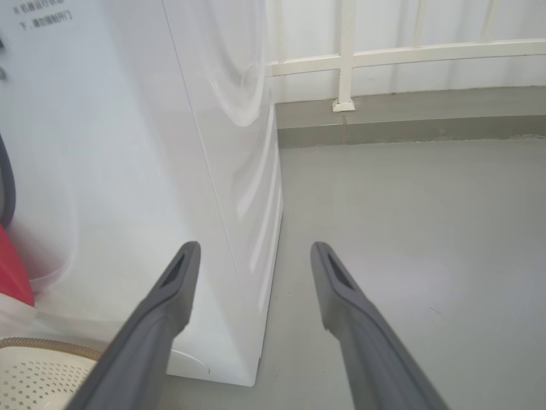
Prompt: Is point (304, 384) farther from the camera than the pale railing at pixel (347, 57)? Answer yes or no.
Response: no

Prompt: Can you tell if point (263, 250) is closer to the camera than point (311, 206)? Answer yes or no.
Response: yes

Prompt: Distance from point (311, 206) to the pale railing at pixel (347, 57)?
Response: roughly 0.501 m

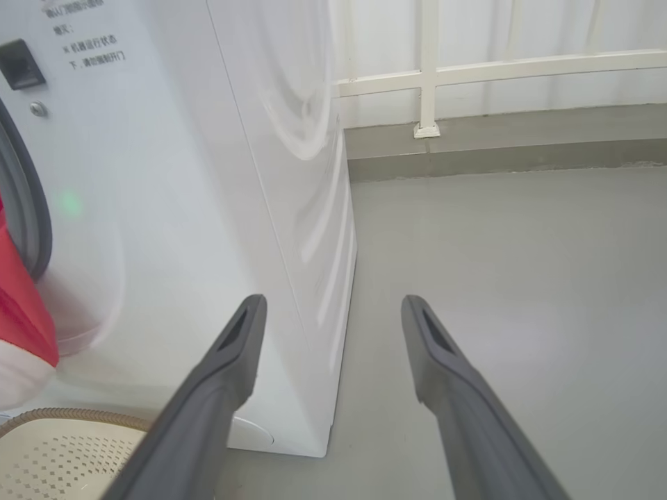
Prompt: Is the grey gasket at pixel (10, 159) farther from the camera than point (119, 323)? Answer yes or no.
Response: no

Prompt: Can you tell if point (190, 230) is closer to the camera than point (297, 449)? Answer yes or no.
Response: yes

Prompt: Distance from point (614, 417) to the grey gasket at pixel (10, 159)?
Response: roughly 0.658 m

